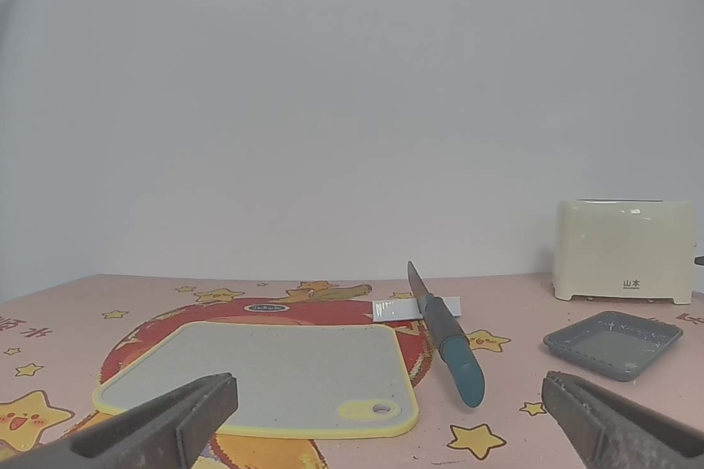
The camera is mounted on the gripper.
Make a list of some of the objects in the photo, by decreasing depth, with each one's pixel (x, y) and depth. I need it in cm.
1. cream toaster: [605, 249], 44.7 cm
2. dark gray square tray: [619, 346], 29.7 cm
3. white cutting board: [303, 381], 25.6 cm
4. knife with teal handle: [452, 344], 23.3 cm

